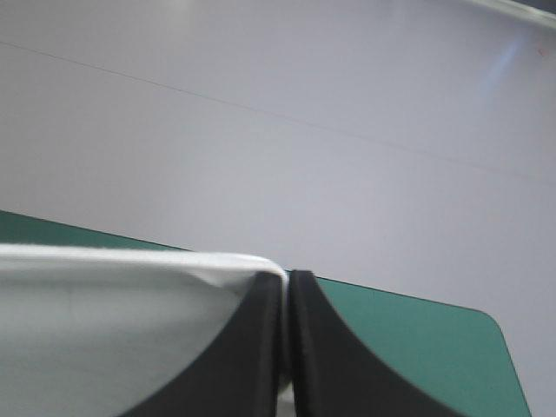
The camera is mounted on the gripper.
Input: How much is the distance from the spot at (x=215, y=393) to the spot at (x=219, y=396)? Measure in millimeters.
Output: 1 millimeter
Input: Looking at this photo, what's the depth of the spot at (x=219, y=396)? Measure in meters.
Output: 0.064 meters
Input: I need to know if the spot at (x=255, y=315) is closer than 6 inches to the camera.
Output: yes
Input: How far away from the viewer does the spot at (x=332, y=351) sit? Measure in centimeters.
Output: 7.9 centimeters
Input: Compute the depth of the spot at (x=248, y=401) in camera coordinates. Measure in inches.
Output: 2.4 inches
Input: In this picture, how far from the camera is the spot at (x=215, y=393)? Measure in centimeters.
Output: 6.5 centimeters
